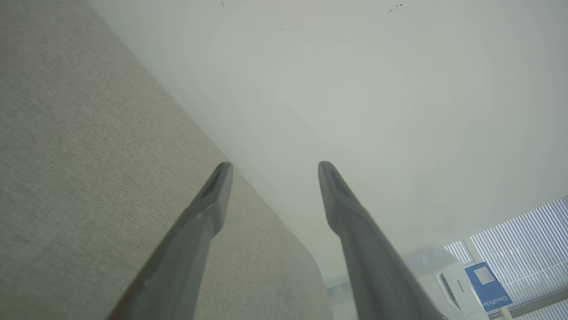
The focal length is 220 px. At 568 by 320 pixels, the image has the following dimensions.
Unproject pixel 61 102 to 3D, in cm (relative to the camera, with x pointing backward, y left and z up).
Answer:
(-19.6, 21.0, 4.7)

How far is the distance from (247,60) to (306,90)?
0.575ft

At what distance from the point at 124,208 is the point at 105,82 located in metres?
0.167

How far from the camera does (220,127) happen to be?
2.057 ft

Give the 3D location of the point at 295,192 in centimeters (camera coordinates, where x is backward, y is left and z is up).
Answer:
(-79.9, -4.8, -14.6)

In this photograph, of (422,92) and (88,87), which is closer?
(88,87)

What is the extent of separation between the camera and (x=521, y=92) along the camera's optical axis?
2.239 ft

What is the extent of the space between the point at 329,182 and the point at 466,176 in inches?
42.36

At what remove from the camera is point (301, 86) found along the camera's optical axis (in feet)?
1.953

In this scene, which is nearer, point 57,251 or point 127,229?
point 57,251

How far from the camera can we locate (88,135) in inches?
8.13

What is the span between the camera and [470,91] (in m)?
0.663

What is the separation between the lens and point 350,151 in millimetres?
730

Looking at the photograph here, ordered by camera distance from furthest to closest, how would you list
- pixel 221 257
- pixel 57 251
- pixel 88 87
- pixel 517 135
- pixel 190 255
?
1. pixel 517 135
2. pixel 221 257
3. pixel 88 87
4. pixel 57 251
5. pixel 190 255

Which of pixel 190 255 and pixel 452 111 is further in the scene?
pixel 452 111

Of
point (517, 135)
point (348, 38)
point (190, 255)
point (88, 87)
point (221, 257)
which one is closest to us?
point (190, 255)

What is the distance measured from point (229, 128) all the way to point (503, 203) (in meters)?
1.319

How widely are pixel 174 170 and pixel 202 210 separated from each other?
0.249 m

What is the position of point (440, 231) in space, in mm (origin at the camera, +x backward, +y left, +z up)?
(-1049, -790, -393)

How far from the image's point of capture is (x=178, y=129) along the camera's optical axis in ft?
1.185

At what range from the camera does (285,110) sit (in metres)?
0.625

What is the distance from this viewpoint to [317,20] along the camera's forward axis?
51.7cm

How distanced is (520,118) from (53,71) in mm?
1224
